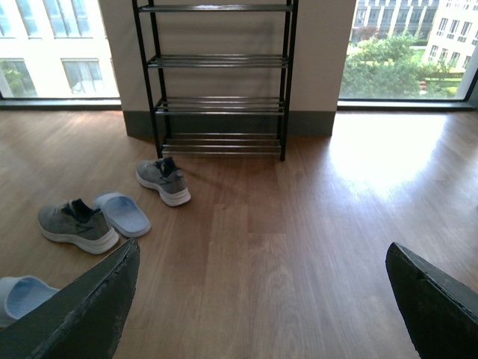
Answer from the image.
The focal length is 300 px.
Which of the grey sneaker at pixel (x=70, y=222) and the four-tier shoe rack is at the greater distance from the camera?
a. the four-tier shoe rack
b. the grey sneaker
a
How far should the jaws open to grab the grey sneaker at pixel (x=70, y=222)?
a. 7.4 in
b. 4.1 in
b
